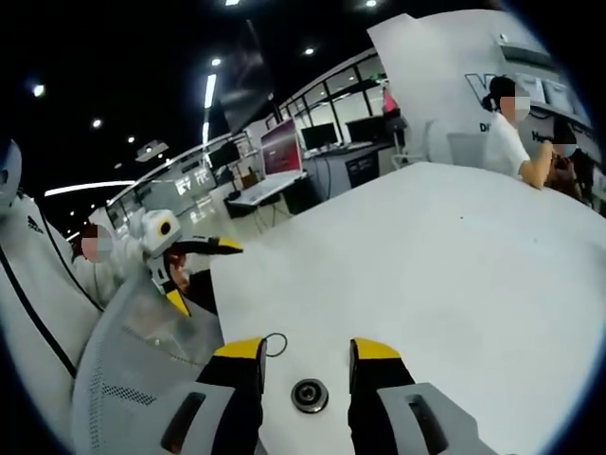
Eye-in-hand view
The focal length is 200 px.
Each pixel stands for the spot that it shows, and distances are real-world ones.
Distance (pixel x=180, y=152, pixel x=435, y=313): 587.3 cm
far object pixel x=374, y=216 vs pixel x=435, y=313: pixel x=374, y=216
which nearer pixel x=406, y=146 vs pixel x=313, y=142: pixel x=406, y=146
